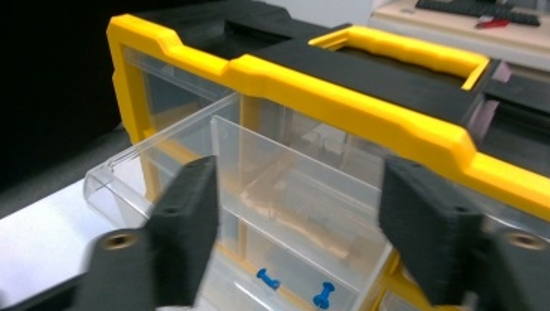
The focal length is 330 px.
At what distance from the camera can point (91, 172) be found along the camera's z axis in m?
0.133

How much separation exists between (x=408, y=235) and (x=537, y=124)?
5.23 inches

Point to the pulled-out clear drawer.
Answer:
(256, 198)

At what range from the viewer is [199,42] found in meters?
0.236

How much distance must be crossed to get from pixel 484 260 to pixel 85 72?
159.7 centimetres

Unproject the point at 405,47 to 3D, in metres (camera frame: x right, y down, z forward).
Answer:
(0.100, -0.083, 0.249)

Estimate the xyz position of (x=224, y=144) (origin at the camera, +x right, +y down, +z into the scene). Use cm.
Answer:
(-2.9, -0.6, 18.8)

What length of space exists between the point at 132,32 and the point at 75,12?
127.1 cm

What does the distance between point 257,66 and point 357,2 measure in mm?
1243

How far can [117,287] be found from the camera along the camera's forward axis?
2.15 inches

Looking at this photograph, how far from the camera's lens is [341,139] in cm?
18.6

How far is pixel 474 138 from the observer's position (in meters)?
0.144

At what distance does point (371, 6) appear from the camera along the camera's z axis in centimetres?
123.8

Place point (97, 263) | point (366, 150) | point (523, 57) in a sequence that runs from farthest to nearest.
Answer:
point (523, 57), point (366, 150), point (97, 263)

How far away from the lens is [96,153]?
5.259 ft

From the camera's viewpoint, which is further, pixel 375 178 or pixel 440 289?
pixel 375 178

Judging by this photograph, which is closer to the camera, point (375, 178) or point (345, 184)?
point (345, 184)

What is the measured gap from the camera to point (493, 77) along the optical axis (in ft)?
0.651
